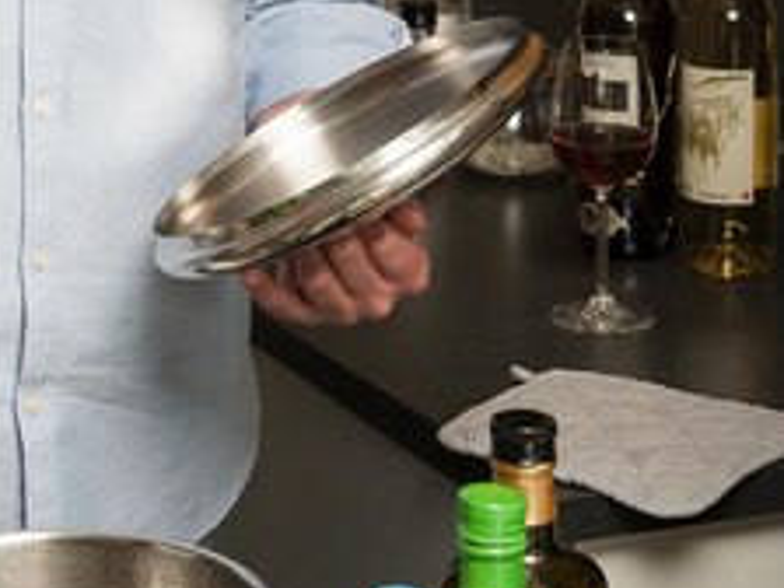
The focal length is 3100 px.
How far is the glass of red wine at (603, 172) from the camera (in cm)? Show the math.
Edges: (601, 48), (601, 339)
Real size ≈ 23.1 cm
Size in pixels = 339 − 48 = 291 px
Depth = focal length × real size / size in pixels = 3100 × 23.1 / 291 = 246.1 cm
